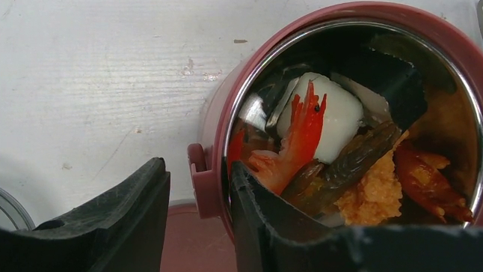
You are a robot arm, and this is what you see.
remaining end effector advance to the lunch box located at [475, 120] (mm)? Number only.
22
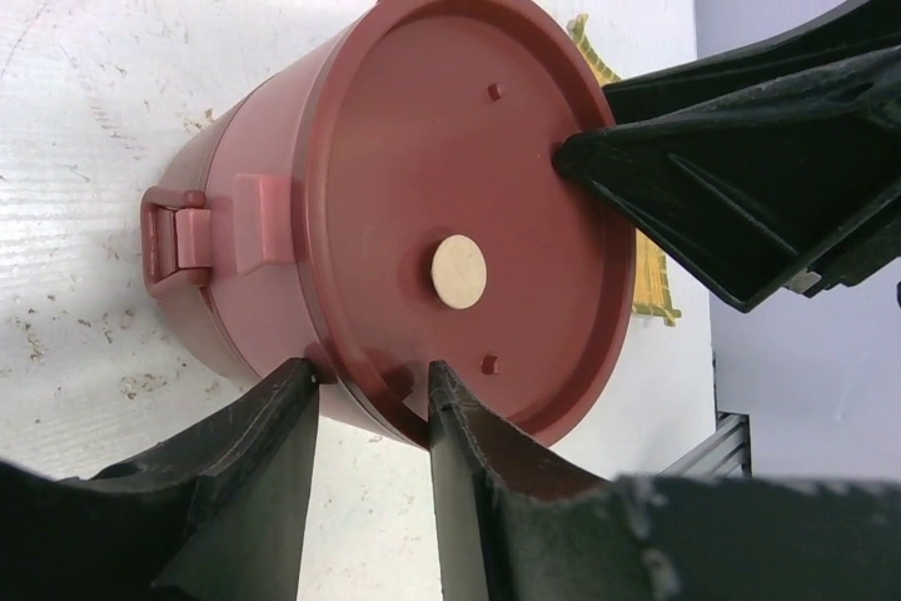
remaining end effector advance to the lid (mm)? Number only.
69
